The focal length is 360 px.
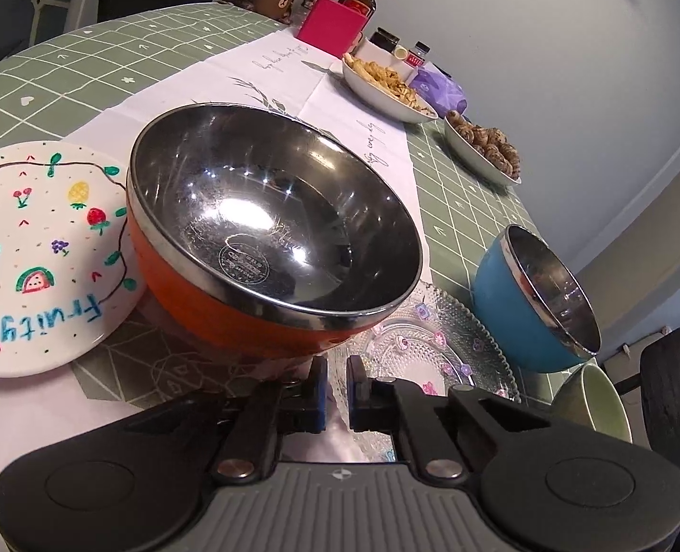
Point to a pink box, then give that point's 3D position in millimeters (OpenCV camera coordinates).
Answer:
[332,22], at (-16, -549, 624)

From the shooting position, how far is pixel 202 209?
155 millimetres

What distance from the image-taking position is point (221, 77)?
0.340 m

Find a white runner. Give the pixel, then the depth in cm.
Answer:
(291, 81), 43.1 cm

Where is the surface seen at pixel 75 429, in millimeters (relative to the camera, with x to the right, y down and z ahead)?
(-100, 58, 97)

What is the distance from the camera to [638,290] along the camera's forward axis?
1.753m

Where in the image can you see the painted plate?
(29, 257)

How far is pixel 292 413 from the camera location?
0.094 meters

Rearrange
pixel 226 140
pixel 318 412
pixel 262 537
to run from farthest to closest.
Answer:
1. pixel 226 140
2. pixel 318 412
3. pixel 262 537

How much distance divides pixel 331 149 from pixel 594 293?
2712 mm

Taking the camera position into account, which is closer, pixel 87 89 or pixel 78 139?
pixel 78 139

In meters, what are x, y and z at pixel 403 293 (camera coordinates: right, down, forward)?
(0.024, 0.006, 0.132)

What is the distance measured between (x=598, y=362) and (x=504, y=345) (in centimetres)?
263.2

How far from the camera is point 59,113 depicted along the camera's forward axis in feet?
0.604

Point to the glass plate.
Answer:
(439, 338)

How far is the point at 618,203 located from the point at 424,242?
53.93 inches

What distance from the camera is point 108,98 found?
224 mm

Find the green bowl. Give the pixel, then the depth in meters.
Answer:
(596, 400), 0.243 meters

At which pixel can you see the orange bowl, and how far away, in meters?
(262, 305), 0.096 meters

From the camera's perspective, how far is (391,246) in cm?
16.6

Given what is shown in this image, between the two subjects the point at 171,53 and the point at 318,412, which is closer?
the point at 318,412

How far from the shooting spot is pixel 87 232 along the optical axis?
14.5cm

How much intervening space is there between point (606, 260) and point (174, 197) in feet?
9.328
